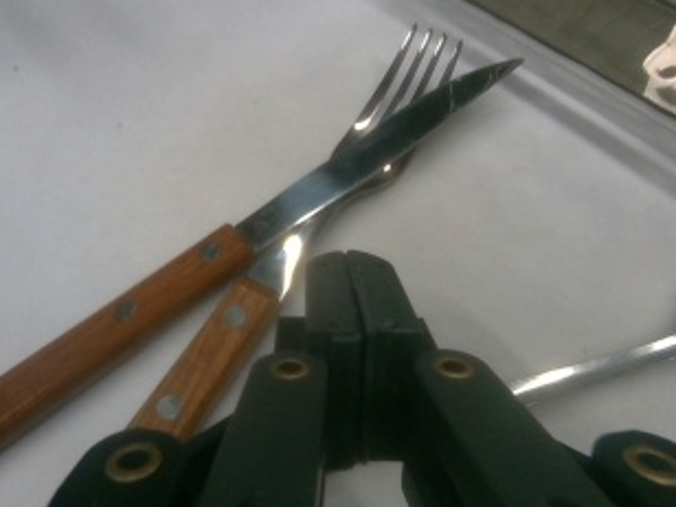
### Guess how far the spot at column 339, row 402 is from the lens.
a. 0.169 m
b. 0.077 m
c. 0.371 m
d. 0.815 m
b. 0.077 m

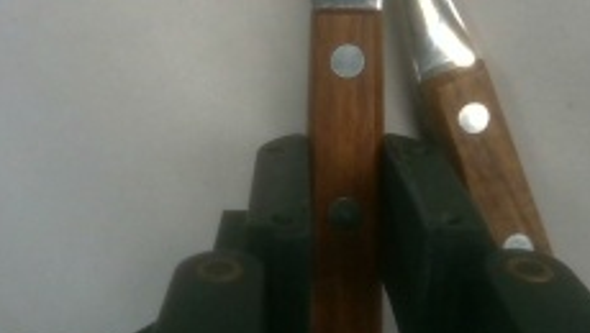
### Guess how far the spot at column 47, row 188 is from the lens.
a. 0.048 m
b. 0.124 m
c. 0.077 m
b. 0.124 m

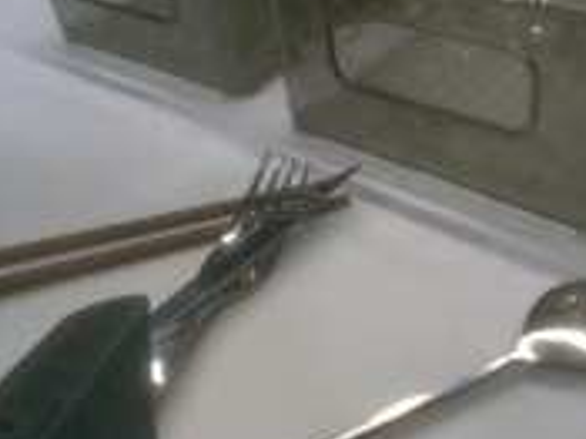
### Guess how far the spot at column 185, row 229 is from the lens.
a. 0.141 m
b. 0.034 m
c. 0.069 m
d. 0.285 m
d. 0.285 m

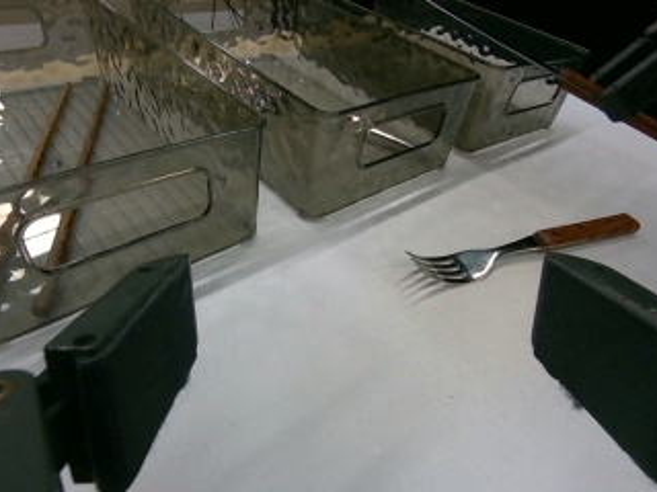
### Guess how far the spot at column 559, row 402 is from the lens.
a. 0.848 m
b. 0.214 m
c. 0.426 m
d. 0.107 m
b. 0.214 m

